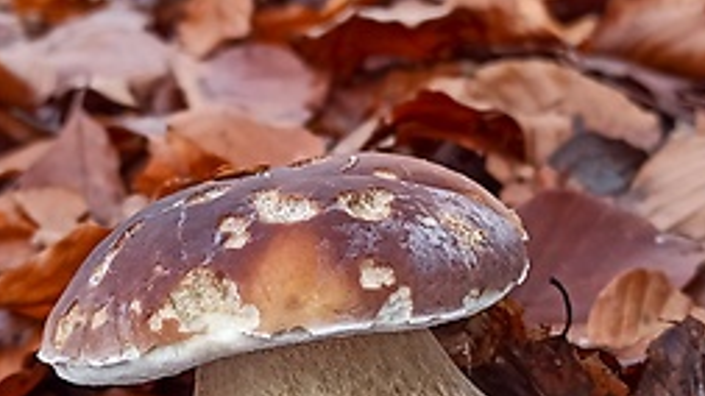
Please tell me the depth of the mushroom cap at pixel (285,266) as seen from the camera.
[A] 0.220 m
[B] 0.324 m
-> B
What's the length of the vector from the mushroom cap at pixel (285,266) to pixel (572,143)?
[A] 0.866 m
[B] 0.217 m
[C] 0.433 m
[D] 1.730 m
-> B
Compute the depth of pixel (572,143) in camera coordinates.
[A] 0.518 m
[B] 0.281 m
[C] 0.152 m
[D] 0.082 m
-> A
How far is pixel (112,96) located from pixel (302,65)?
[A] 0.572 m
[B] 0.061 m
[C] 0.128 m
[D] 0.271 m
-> B
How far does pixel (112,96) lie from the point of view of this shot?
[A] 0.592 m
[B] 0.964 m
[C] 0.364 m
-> A
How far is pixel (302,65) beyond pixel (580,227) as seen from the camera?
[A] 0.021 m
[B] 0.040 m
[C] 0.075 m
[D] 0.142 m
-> D
